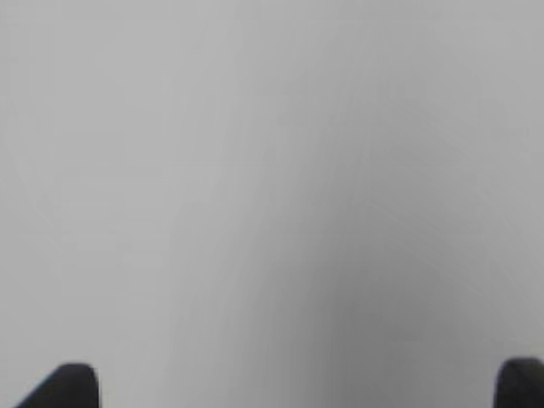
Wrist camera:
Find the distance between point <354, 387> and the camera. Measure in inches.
About 14.0 inches.

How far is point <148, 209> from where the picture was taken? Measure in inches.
About 17.3 inches.

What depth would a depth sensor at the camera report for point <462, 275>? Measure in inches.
About 14.2 inches.

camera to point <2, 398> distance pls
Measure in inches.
About 16.4 inches.

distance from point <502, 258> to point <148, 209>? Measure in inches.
About 7.3 inches.

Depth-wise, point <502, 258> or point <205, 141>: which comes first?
Point <502, 258>.

